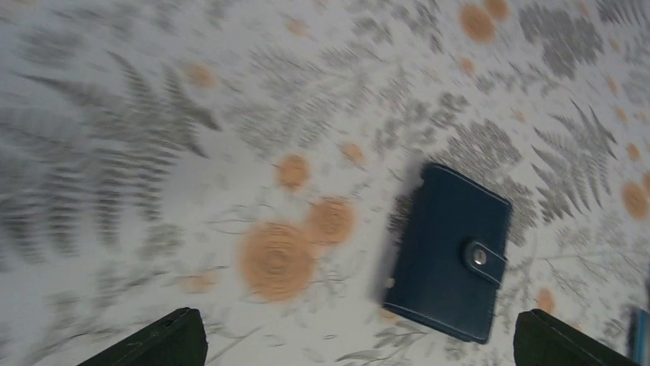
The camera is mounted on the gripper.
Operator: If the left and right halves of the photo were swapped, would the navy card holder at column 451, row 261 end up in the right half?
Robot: no
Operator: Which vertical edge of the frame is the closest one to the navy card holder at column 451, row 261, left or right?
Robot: right
